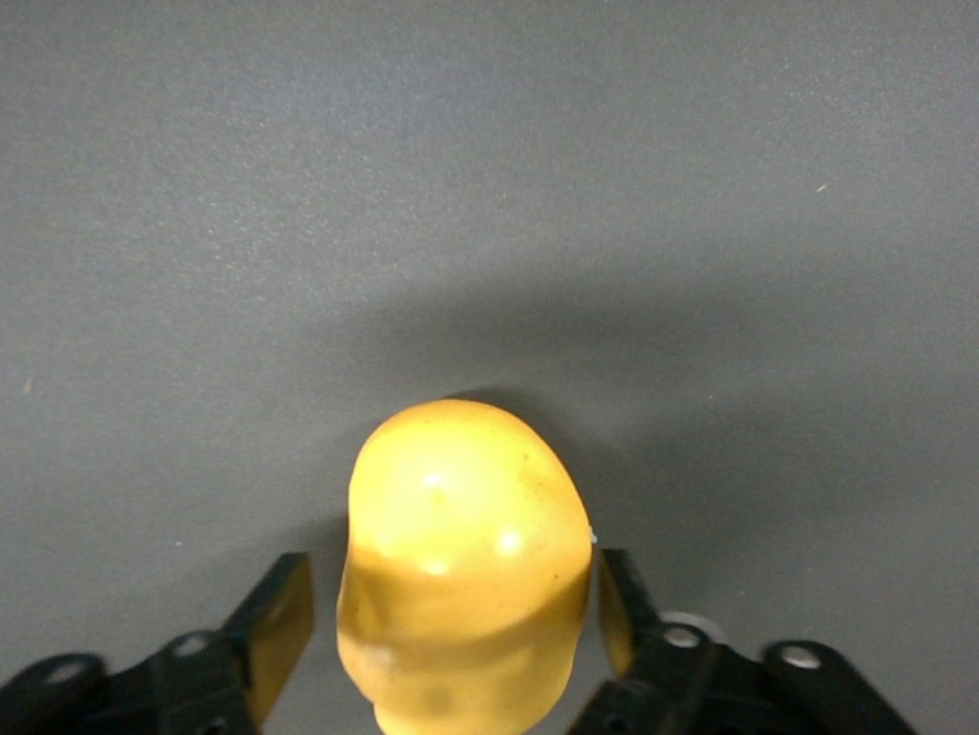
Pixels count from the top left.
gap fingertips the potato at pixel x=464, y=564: 41 millimetres
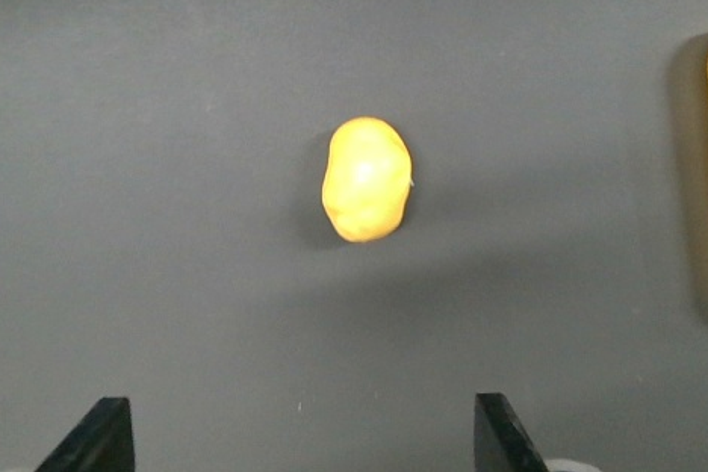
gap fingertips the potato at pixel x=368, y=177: 278 millimetres
